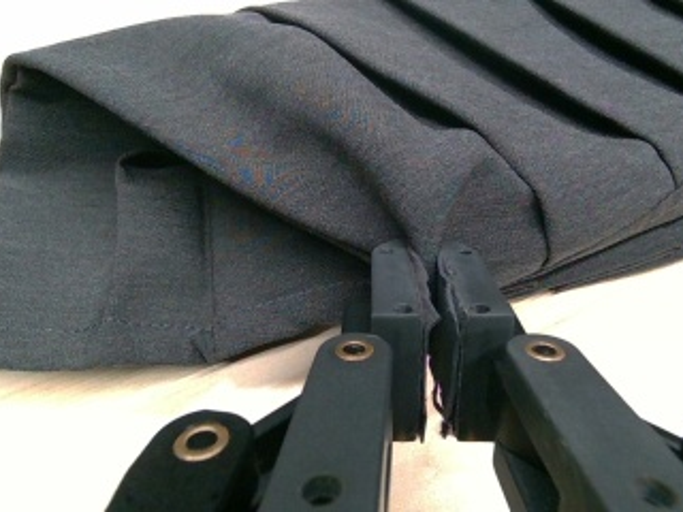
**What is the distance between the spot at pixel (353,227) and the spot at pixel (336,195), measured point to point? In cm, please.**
1.0 cm.

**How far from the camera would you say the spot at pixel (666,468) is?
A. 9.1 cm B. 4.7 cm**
B.

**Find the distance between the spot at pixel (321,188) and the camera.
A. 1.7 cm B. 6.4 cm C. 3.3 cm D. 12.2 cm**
D.

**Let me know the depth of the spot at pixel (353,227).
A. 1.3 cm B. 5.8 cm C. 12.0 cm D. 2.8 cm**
C.

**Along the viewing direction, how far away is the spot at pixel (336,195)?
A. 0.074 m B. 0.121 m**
B.

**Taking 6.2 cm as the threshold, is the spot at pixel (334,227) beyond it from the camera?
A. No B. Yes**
B.

